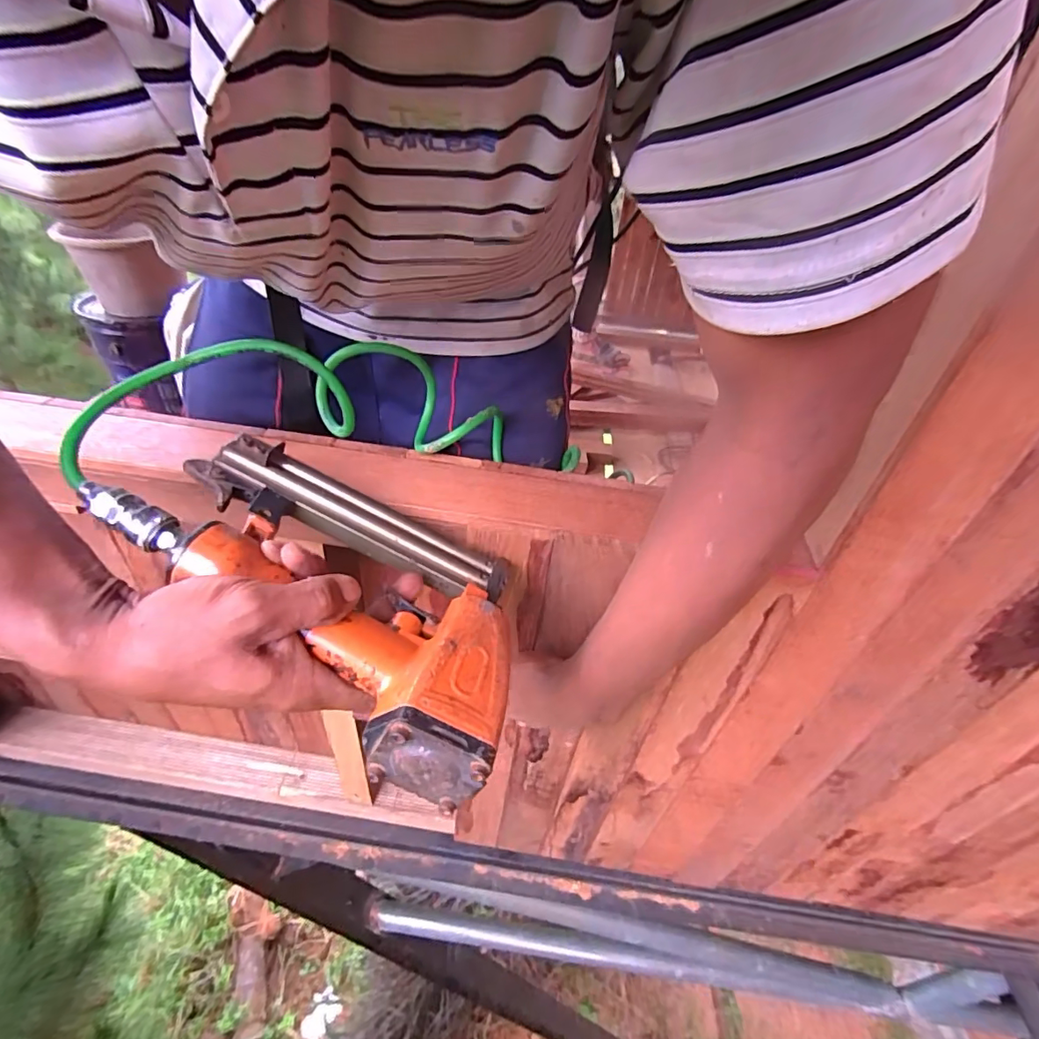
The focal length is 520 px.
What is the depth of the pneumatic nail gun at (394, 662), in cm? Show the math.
Edges: (105, 486), (449, 811)
Real span ~ 30.1 cm
Span in pixels = sqrt((449 - 105)**2 + (811 - 486)**2) = 473 px
Distance from the camera = focal length * real span / span in pixels = 520 * 30.1 / 473 = 33.1 cm
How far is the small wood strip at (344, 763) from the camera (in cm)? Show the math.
Edges: (337, 711), (358, 803)
Real span ~ 12.8 cm
Span in pixels = sqrt((358 - 337)**2 + (803 - 711)**2) = 94 px
Distance from the camera = focal length * real span / span in pixels = 520 * 12.8 / 94 = 70.8 cm
